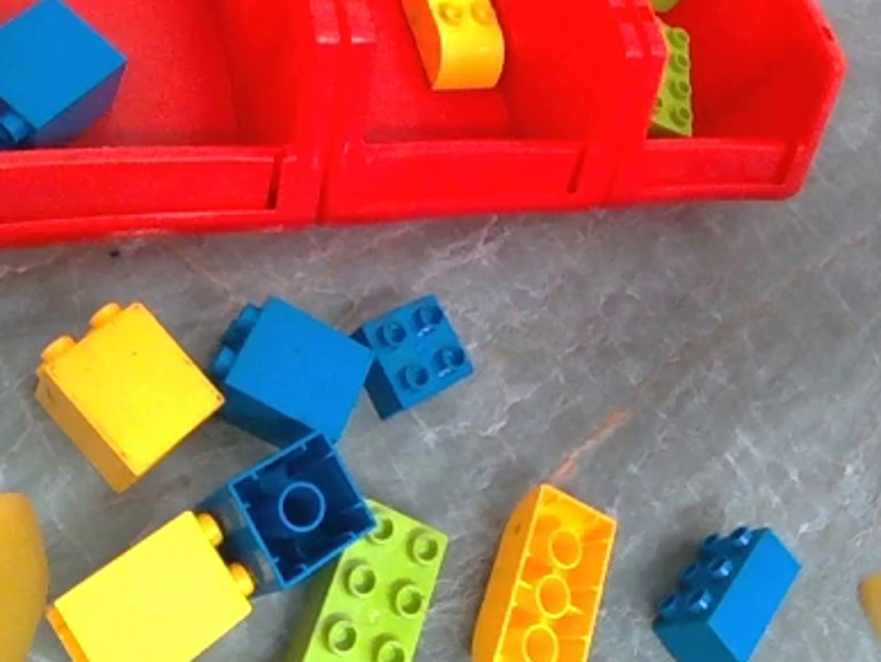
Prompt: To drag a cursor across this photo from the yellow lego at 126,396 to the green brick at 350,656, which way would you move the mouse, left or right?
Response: right

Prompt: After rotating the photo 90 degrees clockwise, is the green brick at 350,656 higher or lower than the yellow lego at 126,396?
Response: lower

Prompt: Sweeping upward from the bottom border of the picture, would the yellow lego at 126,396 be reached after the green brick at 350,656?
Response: yes

